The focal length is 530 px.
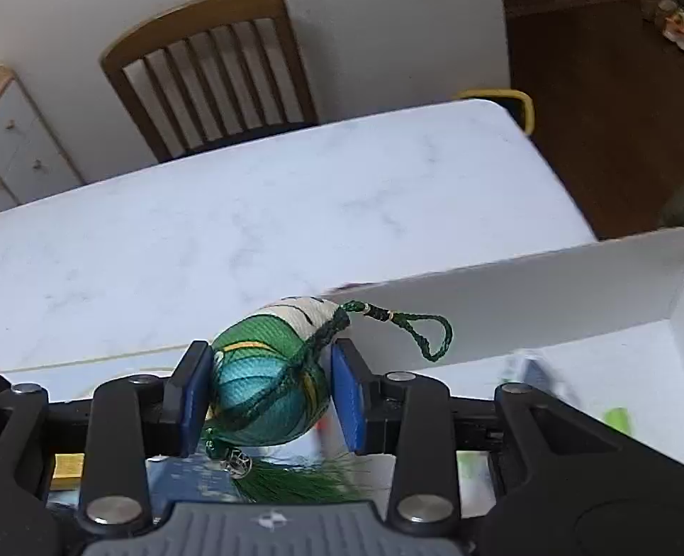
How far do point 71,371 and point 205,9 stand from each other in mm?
875

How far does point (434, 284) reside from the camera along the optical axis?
1.123 feet

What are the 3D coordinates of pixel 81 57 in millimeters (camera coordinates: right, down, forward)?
(-655, -558, 1150)

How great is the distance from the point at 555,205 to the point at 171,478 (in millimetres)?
428

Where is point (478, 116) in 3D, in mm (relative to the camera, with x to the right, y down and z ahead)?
(166, -188, 600)

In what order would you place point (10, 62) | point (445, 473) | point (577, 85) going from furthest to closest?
point (577, 85)
point (10, 62)
point (445, 473)

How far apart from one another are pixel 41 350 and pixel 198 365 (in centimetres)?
49.9

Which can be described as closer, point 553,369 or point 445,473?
point 445,473

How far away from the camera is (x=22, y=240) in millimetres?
658

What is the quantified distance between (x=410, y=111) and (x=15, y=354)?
1.824 feet

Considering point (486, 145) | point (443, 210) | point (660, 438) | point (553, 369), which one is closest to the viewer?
point (660, 438)

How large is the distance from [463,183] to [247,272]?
0.793ft

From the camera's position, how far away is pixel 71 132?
1308mm

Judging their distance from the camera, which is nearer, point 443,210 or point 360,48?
point 443,210

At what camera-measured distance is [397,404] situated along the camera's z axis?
0.100m

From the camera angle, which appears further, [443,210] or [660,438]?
[443,210]

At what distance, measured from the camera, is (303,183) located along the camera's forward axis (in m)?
0.593

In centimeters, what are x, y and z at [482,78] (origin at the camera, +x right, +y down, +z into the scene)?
(40.8, -54.8, 138.3)

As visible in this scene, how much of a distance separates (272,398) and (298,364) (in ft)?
0.035

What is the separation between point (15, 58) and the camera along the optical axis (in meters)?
1.105

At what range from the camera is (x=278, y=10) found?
1.019m

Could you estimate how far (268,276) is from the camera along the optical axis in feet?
1.698

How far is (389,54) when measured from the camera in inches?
50.95
